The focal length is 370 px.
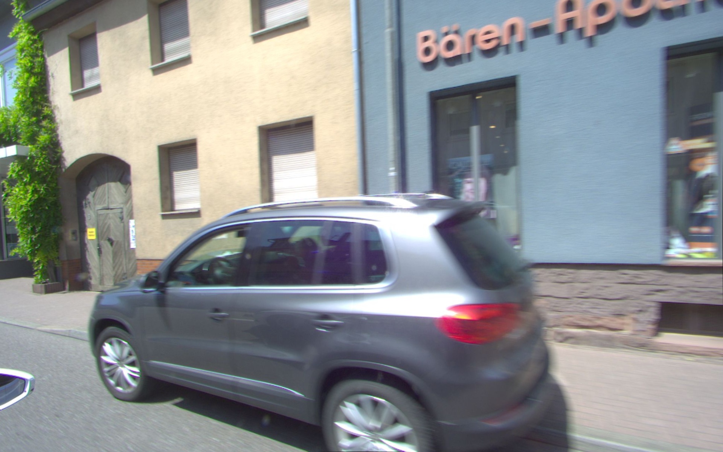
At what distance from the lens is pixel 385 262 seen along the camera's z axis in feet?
6.94

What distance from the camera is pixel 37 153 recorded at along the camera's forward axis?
8411 millimetres

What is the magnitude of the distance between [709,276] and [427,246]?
11.5 ft

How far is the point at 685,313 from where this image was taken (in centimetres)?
390

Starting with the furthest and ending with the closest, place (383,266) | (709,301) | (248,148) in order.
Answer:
(248,148) → (709,301) → (383,266)

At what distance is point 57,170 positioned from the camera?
8.69m

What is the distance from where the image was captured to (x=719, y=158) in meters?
3.93

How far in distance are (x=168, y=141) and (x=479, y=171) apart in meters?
5.72

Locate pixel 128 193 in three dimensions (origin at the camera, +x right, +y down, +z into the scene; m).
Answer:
(-5.10, -0.83, 8.07)

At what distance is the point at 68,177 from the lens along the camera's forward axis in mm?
8822

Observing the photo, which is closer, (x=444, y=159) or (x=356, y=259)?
(x=356, y=259)

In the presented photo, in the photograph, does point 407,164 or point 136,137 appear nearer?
point 407,164

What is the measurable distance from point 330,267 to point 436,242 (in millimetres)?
673

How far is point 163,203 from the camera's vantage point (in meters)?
7.20

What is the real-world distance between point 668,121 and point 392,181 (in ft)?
9.80

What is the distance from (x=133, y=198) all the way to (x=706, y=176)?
29.9ft

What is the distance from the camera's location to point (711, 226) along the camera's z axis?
4030 millimetres

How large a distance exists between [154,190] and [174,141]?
3.48ft

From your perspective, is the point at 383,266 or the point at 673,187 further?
the point at 673,187

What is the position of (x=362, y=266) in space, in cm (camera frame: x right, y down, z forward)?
(0, 19, 214)

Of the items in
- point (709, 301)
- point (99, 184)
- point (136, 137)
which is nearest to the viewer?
point (709, 301)

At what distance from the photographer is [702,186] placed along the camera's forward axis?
13.4 ft

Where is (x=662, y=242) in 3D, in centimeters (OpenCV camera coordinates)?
(309, 10, 380)
